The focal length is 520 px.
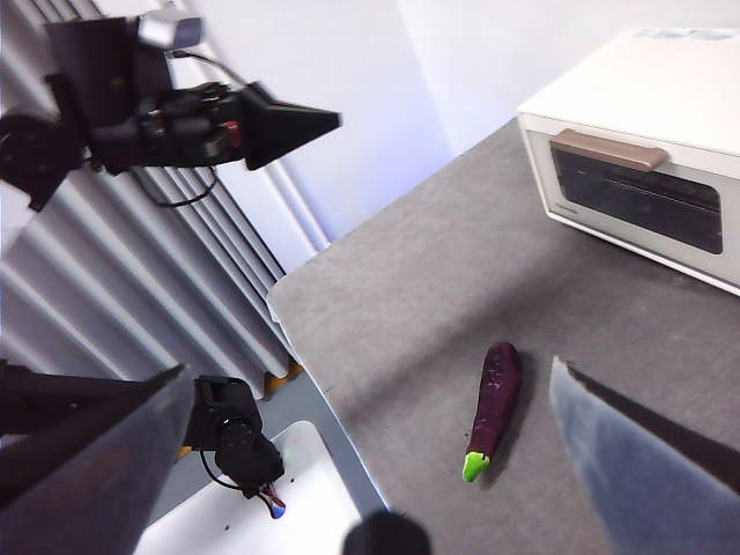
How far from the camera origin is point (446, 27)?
4.332 ft

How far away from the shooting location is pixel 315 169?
157.0 centimetres

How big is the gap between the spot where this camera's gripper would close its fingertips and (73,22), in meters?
0.369

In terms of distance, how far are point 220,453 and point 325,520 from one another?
5.40 inches

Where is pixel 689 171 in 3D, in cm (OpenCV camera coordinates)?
(29.3, -9.8, 49.5)

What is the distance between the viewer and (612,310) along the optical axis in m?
0.623

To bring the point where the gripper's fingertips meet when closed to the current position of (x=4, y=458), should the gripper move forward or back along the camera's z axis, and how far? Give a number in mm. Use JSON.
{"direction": "back", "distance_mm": 51}

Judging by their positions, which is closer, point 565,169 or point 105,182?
point 565,169

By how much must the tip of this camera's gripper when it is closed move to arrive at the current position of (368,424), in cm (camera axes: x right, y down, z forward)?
(-1.4, 15.9, 51.3)

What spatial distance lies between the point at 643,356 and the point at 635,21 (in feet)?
1.963

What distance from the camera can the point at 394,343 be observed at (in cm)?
73.0

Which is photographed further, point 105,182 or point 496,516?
point 105,182

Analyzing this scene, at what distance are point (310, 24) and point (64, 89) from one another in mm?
1129

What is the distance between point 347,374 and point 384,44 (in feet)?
3.586

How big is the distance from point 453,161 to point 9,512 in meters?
1.023

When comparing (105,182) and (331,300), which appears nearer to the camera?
(331,300)

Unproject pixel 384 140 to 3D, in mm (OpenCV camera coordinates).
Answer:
(16, -418, 1608)

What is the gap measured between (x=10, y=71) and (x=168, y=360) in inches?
34.88

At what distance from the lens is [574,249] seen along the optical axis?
0.722 metres

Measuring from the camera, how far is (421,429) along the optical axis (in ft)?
2.000

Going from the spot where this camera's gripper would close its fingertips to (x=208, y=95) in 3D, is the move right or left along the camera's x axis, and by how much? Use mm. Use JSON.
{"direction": "left", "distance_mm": 134}

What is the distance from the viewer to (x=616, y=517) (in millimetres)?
102

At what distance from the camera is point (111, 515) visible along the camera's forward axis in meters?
0.092

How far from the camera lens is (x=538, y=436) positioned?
54.6 cm

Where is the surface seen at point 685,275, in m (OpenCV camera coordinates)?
(0.359, 0.000, 0.616)

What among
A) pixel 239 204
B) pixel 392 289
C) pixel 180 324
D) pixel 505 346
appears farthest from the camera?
pixel 180 324

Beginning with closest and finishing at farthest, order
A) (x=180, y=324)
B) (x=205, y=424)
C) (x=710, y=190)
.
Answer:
(x=710, y=190) → (x=205, y=424) → (x=180, y=324)
